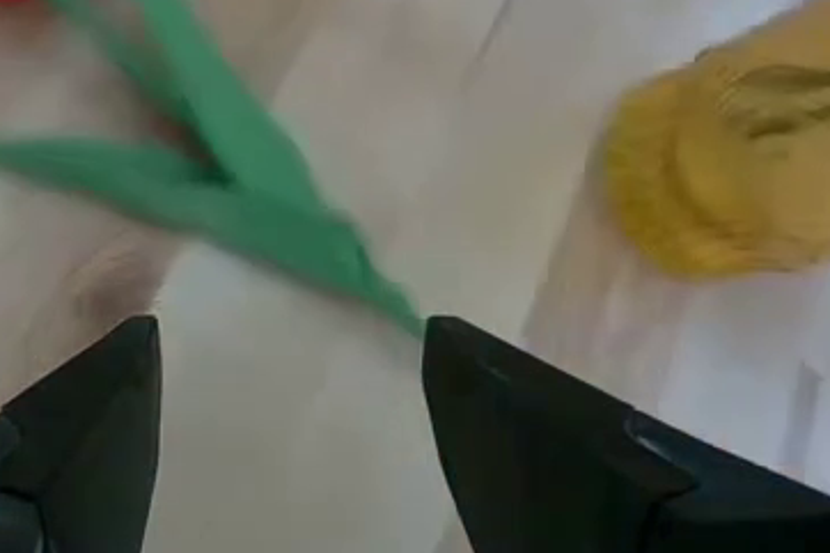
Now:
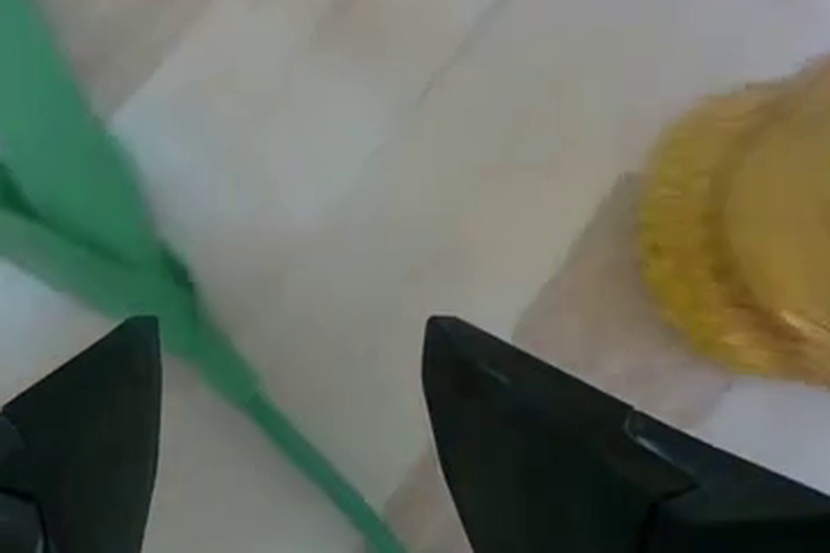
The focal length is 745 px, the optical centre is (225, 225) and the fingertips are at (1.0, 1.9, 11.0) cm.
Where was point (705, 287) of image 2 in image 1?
[674, 216]
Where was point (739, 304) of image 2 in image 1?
[700, 222]
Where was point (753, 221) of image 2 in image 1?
[699, 162]
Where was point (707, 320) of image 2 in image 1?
[678, 240]
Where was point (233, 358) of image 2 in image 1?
[389, 286]
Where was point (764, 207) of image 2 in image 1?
[705, 151]
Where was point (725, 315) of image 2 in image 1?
[691, 233]
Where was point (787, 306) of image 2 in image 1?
[734, 217]
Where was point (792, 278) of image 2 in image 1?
[731, 201]
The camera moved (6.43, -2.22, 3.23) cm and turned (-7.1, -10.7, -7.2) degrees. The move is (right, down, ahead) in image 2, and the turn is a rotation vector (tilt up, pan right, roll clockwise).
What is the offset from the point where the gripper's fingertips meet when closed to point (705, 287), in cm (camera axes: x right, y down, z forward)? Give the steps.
Same point in image 1: (674, 216)
Lens distortion: small
Corrected for the turn = (674, 216) rotated by (7.1, 10.7, 7.2) degrees = (897, 190)
Parallax in x = 897 - 705 = 192 px
Pixels from centre = 897 - 225 = 672 px
Depth = (focal length * move right - pixels from centre * move ahead) / parallax = (745 * 6.43 - 672 * 3.23) / 192 = (4790.35 - 2170.56) / 192 = 2619.79 / 192 = 13.6 cm
Right of the camera: about 8.9 cm
Down from the camera: about 1.2 cm
From the fingertips = (right, down, depth) - fingertips = (8.9, 1.2, 13.6) - (1.0, 1.9, 11.0) = (7.9, -0.7, 2.6) cm
Would closing now pinch that exact spot? no
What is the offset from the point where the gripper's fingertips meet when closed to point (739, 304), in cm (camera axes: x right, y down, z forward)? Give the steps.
Same point in image 1: (700, 222)
Lens distortion: small
Corrected for the turn = (700, 222) rotated by (7.1, 10.7, 7.2) degrees = (929, 201)
Parallax in x = 929 - 739 = 190 px
Pixels from centre = 929 - 225 = 704 px
Depth = (focal length * move right - pixels from centre * move ahead) / parallax = (745 * 6.43 - 704 * 3.23) / 190 = (4790.35 - 2273.92) / 190 = 2516.43 / 190 = 13.2 cm
Right of the camera = (x - centre x) * depth / focal length = (739 - 225) * 13.2 / 745 = 9.1 cm
Down from the camera = (y - centre y) * depth / focal length = (304 - 225) * 13.2 / 745 = 1.4 cm
From the fingertips = (right, down, depth) - fingertips = (9.1, 1.4, 13.2) - (1.0, 1.9, 11.0) = (8.1, -0.5, 2.2) cm
Would closing now pinch that exact spot? no
